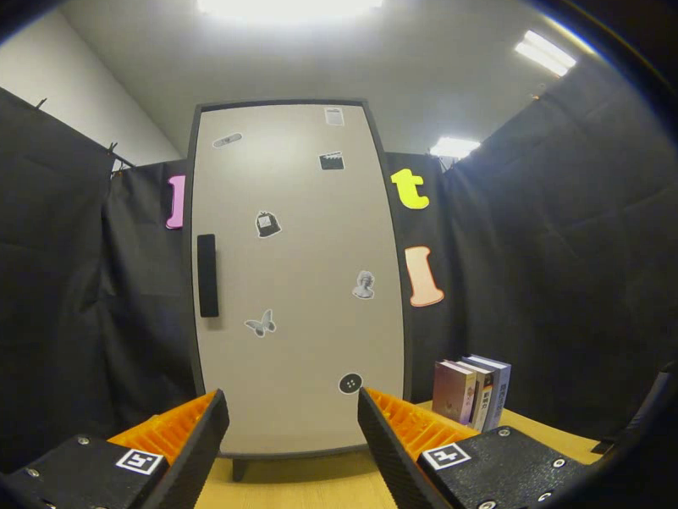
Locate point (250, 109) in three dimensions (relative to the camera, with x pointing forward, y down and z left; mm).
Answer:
(479, -348, 165)

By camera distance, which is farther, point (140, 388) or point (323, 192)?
point (140, 388)

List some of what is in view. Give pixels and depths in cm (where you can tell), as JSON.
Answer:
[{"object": "tall beige cabinet", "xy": [296, 282], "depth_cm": 42.6}, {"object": "wooden table", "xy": [296, 502]}, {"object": "black vertical handle", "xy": [207, 274], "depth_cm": 37.9}]

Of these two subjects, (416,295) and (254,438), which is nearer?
(254,438)

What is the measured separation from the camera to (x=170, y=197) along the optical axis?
1.12m

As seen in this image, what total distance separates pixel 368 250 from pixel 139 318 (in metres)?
1.10

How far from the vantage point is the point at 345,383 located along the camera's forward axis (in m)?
0.41

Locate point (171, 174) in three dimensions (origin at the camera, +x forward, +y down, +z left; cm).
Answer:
(114.6, -48.3, 80.7)

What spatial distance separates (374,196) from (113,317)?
49.17 inches

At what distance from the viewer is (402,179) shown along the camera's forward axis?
134.4 centimetres

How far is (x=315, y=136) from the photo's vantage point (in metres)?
0.49

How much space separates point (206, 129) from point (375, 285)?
0.47 meters

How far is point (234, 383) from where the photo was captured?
1.208 ft

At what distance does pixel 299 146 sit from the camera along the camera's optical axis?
0.48m

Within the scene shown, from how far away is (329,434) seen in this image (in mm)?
383

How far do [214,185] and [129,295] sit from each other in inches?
37.72

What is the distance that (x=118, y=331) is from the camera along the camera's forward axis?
0.92 metres

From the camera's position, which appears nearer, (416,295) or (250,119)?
(250,119)
